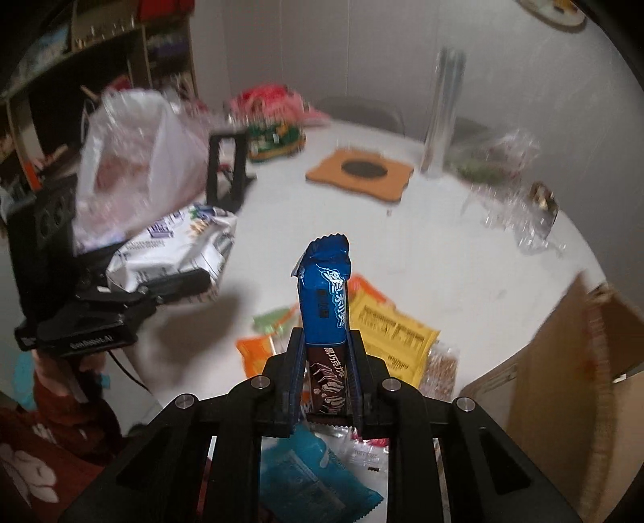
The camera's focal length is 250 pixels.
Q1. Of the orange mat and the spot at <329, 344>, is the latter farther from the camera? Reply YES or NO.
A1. NO.

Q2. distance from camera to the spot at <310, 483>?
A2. 12.7 cm.

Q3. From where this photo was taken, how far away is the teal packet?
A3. 12.9 cm.

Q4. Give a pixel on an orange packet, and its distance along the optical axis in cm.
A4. <258, 354>, 21.0 cm

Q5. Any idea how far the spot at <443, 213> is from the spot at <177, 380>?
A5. 46.9 cm.

